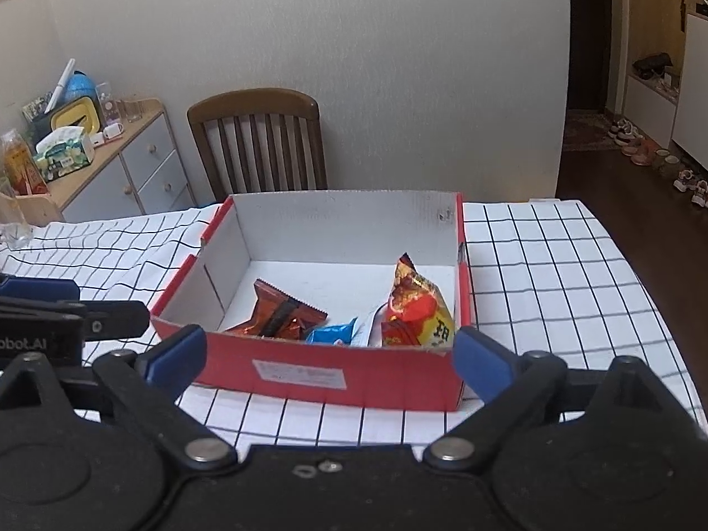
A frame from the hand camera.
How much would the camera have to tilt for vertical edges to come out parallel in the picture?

42°

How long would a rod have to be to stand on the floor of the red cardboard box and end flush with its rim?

10.1 cm

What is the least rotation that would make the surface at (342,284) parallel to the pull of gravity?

89°

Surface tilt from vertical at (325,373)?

2°

